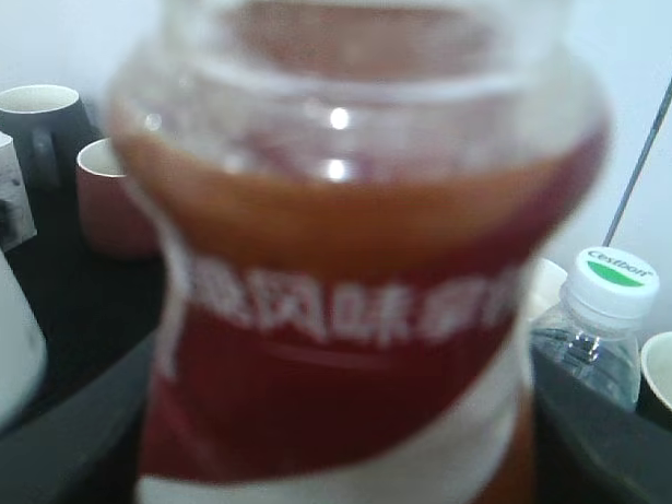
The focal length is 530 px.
Q1. Report the point-to-point distance between pixel (94, 156) and pixel (11, 185). I need it in centimetres. Roughly is fine. Answer in a sentence.
A1. My estimate is 9 cm.

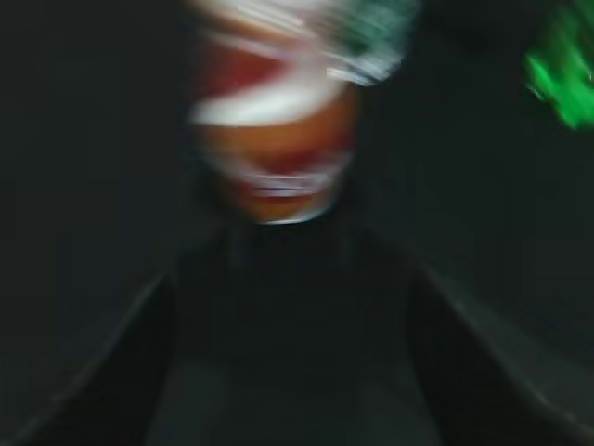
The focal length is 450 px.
Q2. Report the point-to-point distance between pixel (438, 152) and pixel (466, 71). I need it in centimetres. Roughly is fine. Answer in a sentence.
A2. My estimate is 5 cm.

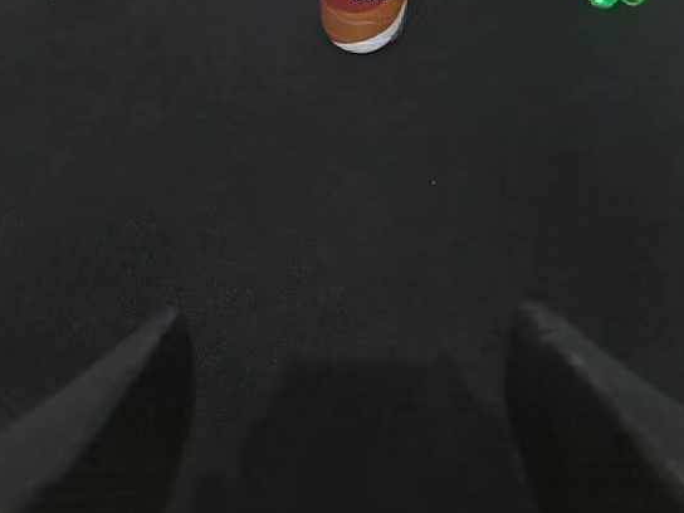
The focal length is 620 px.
Q3. Report the point-to-point distance between pixel (380, 343) and pixel (203, 116). I need it in centimetres. Roughly is fine. Answer in a sentence.
A3. My estimate is 16 cm.

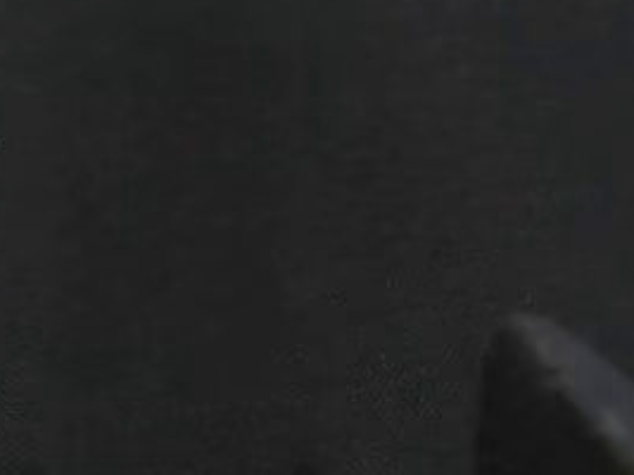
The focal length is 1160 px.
Q4. Report the point-to-point distance between pixel (457, 198) and pixel (473, 53). I need it in centimetres. Roughly is fine. Answer in a sentence.
A4. My estimate is 6 cm.

